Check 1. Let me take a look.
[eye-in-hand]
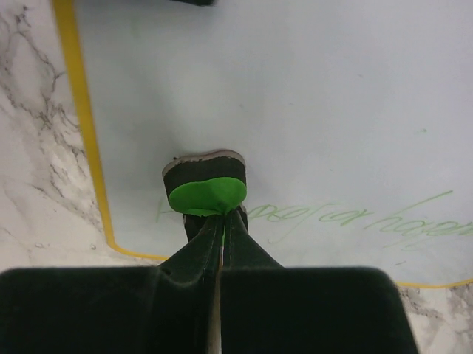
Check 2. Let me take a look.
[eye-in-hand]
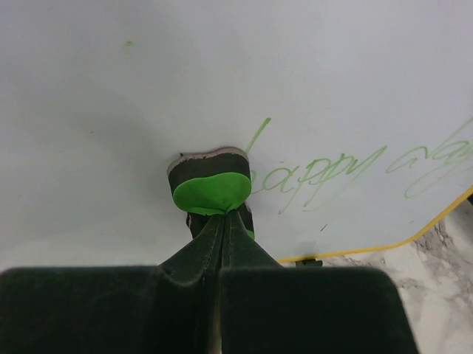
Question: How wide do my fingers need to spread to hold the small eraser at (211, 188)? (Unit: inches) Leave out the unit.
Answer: 1.4

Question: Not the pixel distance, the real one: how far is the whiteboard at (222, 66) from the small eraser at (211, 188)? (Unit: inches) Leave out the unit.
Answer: 2.0

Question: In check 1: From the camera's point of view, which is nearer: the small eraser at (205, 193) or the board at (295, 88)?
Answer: board

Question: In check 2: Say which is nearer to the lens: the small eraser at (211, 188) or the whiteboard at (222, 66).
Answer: whiteboard

